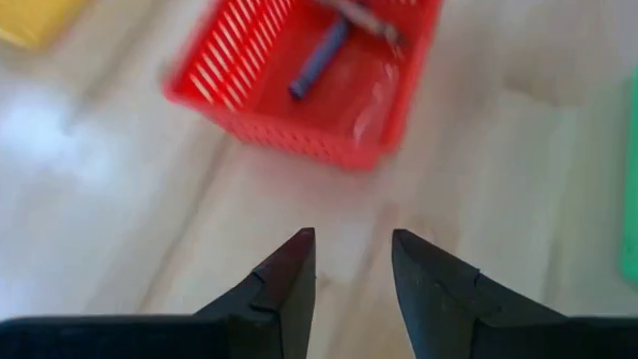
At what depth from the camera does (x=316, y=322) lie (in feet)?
0.56

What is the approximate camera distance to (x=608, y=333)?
35mm

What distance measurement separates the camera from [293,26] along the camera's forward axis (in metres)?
0.24

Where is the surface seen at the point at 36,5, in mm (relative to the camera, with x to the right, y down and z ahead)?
(-201, -123, 248)

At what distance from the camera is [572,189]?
0.584 ft

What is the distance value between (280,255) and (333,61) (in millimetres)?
168

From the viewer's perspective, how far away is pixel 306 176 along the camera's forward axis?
0.20 metres

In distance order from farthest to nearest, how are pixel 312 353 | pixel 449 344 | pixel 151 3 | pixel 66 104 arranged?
1. pixel 151 3
2. pixel 66 104
3. pixel 312 353
4. pixel 449 344

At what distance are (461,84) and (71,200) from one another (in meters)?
0.25

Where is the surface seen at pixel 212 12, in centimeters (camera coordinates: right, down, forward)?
(-5.5, -8.6, 17.9)

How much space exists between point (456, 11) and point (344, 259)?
0.18 metres

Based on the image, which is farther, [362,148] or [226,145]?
[226,145]

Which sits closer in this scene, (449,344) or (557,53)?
(449,344)

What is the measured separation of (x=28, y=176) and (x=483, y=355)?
0.896 feet

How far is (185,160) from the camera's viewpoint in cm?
21.3

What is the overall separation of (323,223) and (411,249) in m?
0.10

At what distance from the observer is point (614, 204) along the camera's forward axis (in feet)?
0.57

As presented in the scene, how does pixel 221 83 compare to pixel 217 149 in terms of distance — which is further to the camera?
pixel 217 149

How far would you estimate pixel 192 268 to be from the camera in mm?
188

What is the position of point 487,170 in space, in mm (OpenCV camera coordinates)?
(92, -5, 187)

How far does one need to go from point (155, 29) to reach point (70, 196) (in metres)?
0.13

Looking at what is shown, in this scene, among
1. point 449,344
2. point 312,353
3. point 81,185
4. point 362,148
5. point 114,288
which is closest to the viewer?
point 449,344

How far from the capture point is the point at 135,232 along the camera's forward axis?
0.20 metres
